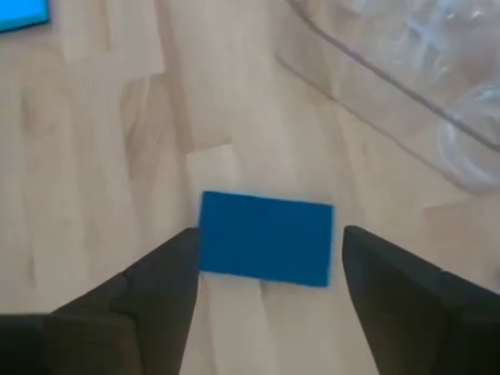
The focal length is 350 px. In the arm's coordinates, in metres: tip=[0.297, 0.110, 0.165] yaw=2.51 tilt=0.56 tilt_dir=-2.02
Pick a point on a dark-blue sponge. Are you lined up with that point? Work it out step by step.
Dark-blue sponge: at (266, 239)
Going straight down, the gripper lands at: (278, 247)
Offset right in the picture: about -0.009 m
Offset up in the picture: about 0.006 m
Picture right, in the arm's axes = (cos(yaw), sin(yaw)) = (cos(2.51), sin(2.51)) = (-0.807, 0.590)
Picture up, in the arm's axes = (-sin(yaw), cos(yaw)) = (-0.590, -0.807)
Move = offset right * picture right + offset up * picture up = -0.009 * (-0.807, 0.590) + 0.006 * (-0.590, -0.807) = (0.004, -0.010) m
New position = tip + move = (0.297, 0.110) + (0.004, -0.010) = (0.301, 0.100) m
Length of the move = sqrt(0.004^2 + (-0.010)^2) = 0.011 m
Lined up (within 0.02 m)? 0.011 < 0.02, so yes
